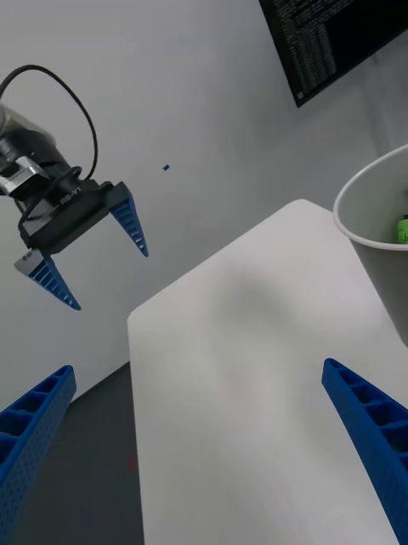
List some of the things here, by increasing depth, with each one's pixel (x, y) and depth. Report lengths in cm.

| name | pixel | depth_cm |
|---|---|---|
| white bucket | [368, 209] | 44.2 |
| black monitor | [318, 42] | 126.3 |

